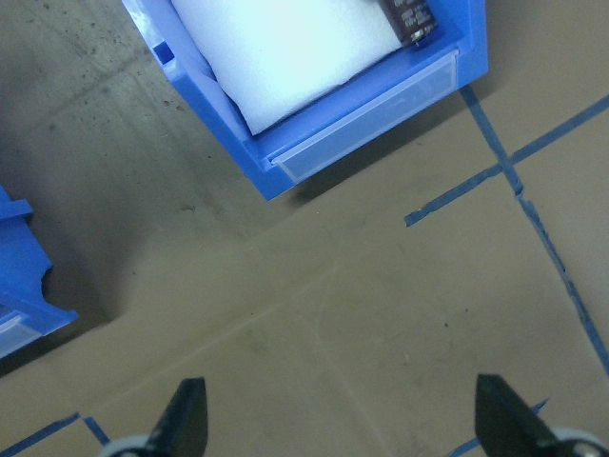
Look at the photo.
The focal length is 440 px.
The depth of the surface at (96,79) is 388 mm.
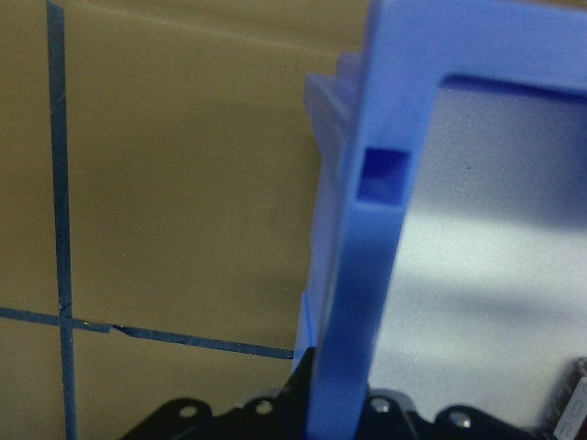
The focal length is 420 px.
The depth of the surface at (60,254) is 313 mm.
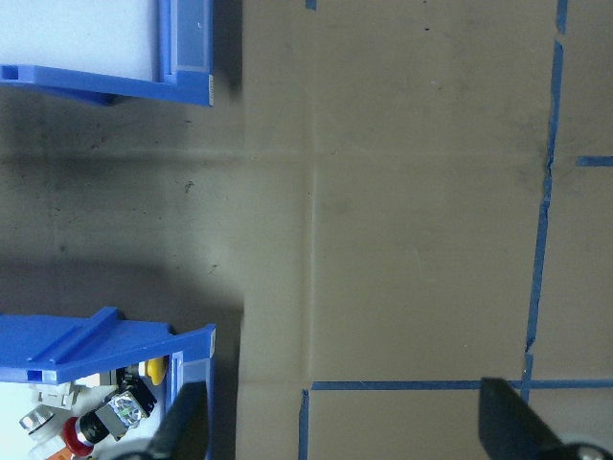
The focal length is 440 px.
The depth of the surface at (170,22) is 351 mm.
